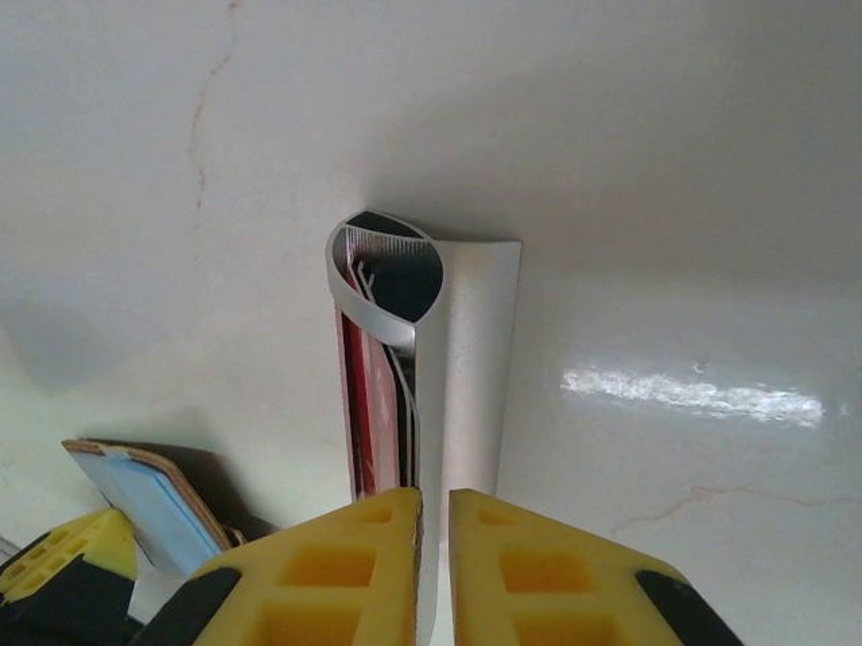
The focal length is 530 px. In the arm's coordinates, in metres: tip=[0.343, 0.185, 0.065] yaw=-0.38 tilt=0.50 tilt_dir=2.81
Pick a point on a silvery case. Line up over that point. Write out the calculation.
Silvery case: at (472, 365)
Where the gripper would land: (533, 373)
Offset right in the image ≈ -0.013 m
Offset up in the image ≈ 0.003 m
Image right, in the arm's axes = (cos(yaw), sin(yaw)) = (cos(-0.38), sin(-0.38)) = (0.929, -0.371)
Image up, in the arm's axes = (-sin(yaw), cos(yaw)) = (0.371, 0.929)
Move = offset right · image right + offset up · image up = -0.013 · (0.929, -0.371) + 0.003 · (0.371, 0.929) = (-0.011, 0.008) m
New position = tip + move = (0.343, 0.185) + (-0.011, 0.008) = (0.332, 0.193) m
Distance to move = √((-0.011)² + 0.008²) = 0.014 m
Lined up already (within 0.02 m)? 0.014 < 0.02, so yes
